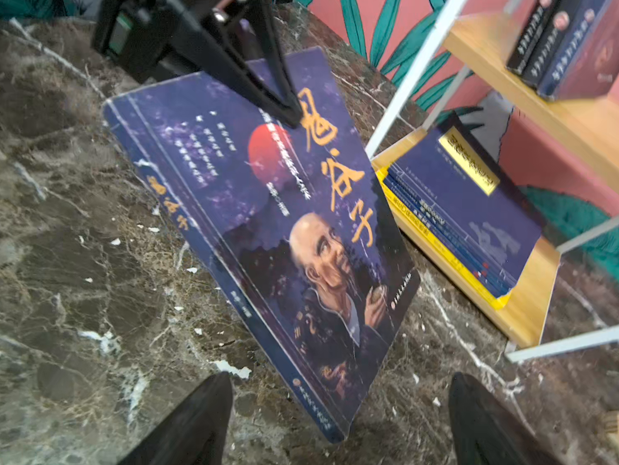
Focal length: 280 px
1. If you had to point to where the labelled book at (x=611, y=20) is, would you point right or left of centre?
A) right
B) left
A
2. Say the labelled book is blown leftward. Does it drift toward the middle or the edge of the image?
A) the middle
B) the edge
A
